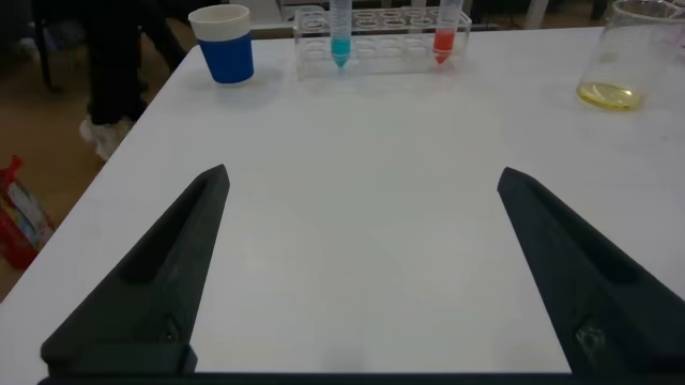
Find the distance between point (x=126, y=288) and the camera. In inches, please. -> 3.1 in
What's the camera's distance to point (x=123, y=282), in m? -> 0.080 m
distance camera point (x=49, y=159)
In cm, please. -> 159.1 cm
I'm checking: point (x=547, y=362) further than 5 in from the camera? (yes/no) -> yes
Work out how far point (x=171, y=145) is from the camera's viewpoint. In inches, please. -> 15.5 in
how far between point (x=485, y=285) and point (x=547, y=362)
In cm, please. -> 6.0 cm
